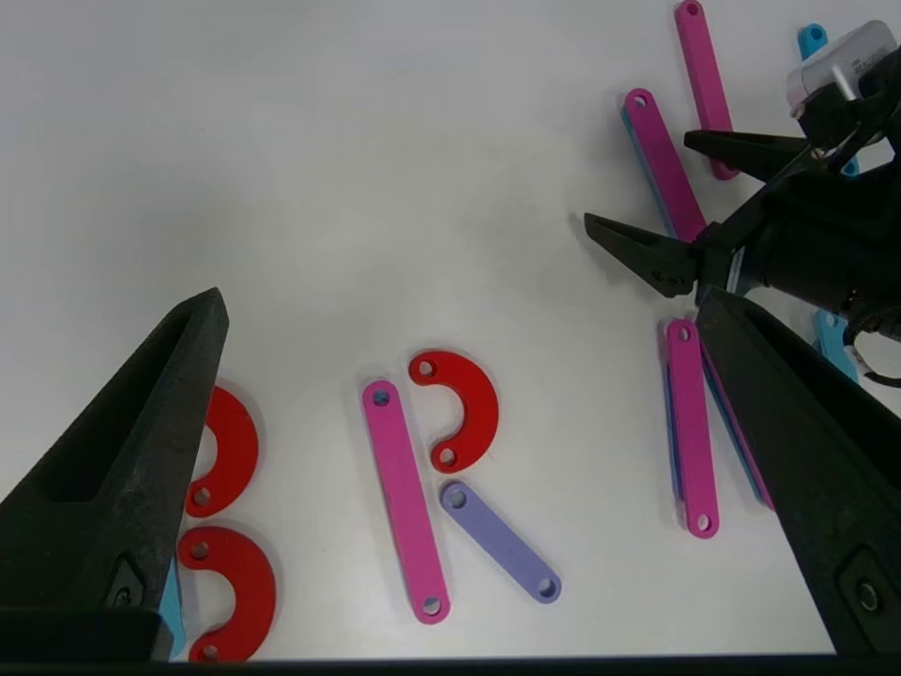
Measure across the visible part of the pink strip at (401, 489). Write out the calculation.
Real size ~ 13.2 cm
Opposite edges: (376, 381), (434, 623)
Size in pixels = sqrt((434 - 376)**2 + (623 - 381)**2) = 249 px
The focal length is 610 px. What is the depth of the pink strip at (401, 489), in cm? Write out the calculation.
Depth = focal length * real size / size in pixels = 610 * 13.2 / 249 = 32.3 cm
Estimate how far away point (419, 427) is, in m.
0.34
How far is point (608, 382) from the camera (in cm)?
36.7
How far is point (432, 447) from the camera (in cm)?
34.1
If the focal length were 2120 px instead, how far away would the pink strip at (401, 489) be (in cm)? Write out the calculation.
Depth = focal length * real size / size in pixels = 2120 * 13.2 / 249 = 112.4 cm
